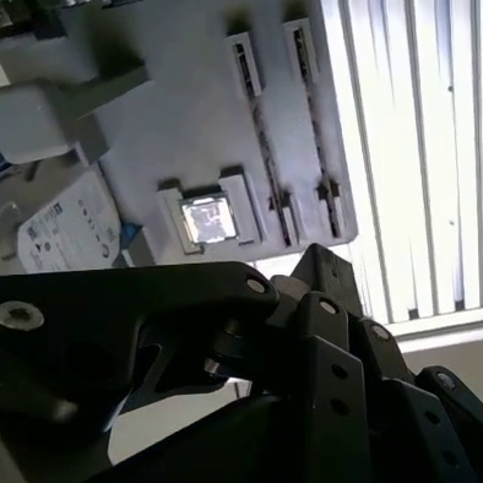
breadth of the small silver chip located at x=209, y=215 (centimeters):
3.5
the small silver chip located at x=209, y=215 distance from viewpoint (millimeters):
348
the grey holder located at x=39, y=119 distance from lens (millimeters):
194
